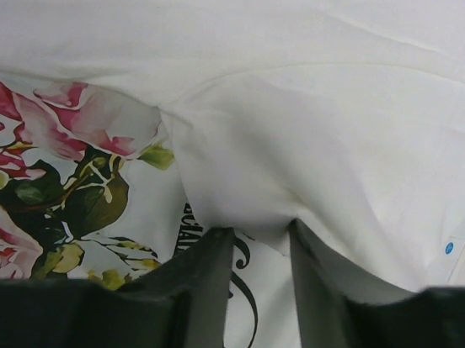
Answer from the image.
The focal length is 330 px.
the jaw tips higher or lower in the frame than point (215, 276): Higher
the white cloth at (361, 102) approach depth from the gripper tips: 4.8 cm
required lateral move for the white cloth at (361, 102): Right
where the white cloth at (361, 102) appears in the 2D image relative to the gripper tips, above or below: Above
